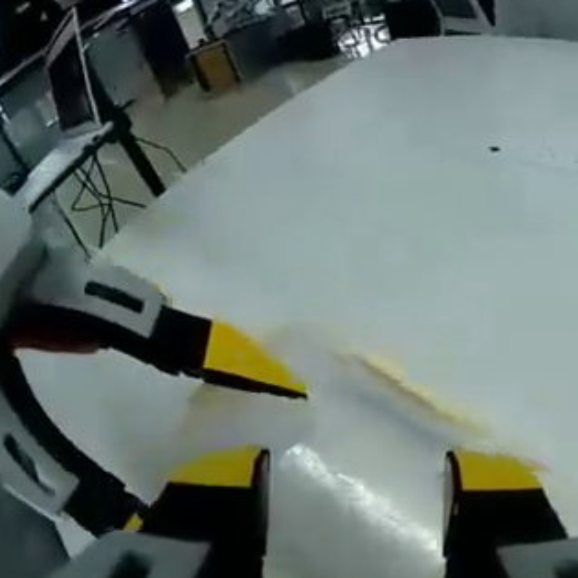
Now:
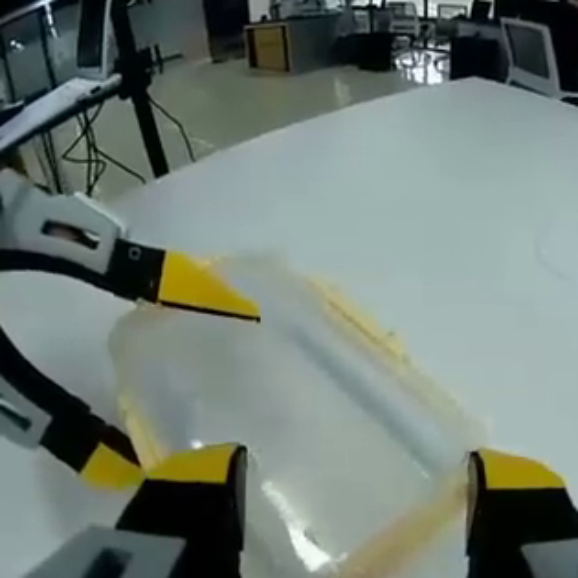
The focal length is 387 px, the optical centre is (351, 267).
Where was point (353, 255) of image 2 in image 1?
[323, 186]
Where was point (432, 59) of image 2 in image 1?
[371, 32]
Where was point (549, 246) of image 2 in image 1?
[464, 140]
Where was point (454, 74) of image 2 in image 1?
[393, 39]
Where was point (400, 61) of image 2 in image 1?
[343, 43]
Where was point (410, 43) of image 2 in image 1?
[346, 23]
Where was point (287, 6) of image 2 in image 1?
[219, 24]
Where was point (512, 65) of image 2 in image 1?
[442, 16]
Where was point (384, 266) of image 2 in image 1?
[346, 186]
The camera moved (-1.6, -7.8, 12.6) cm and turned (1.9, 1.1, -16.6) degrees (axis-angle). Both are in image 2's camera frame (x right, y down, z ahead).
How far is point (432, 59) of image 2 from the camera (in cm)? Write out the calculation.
Same point in image 1: (371, 32)
Lens distortion: too large to triangulate
Depth by eye ~ 405.3 cm
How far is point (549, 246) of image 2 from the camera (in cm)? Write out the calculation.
Same point in image 1: (464, 140)
Lens distortion: too large to triangulate
Depth by eye ~ 32.4 cm
